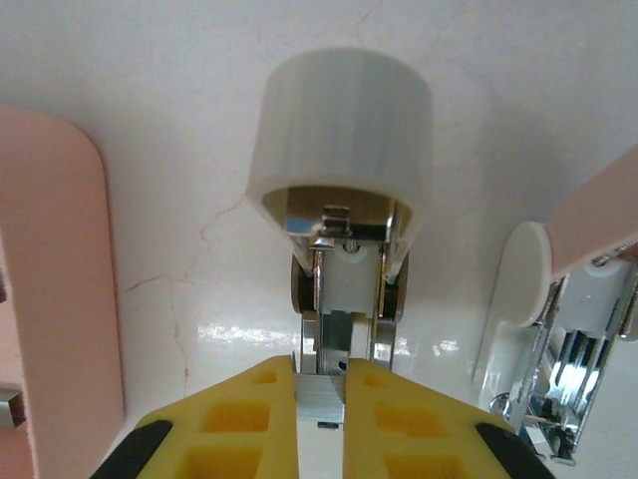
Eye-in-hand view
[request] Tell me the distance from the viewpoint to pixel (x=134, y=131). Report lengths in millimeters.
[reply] 114
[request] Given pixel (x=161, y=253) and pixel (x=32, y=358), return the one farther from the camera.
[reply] pixel (x=161, y=253)
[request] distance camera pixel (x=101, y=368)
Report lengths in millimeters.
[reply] 120
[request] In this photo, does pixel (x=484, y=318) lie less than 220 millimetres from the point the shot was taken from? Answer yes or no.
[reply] yes
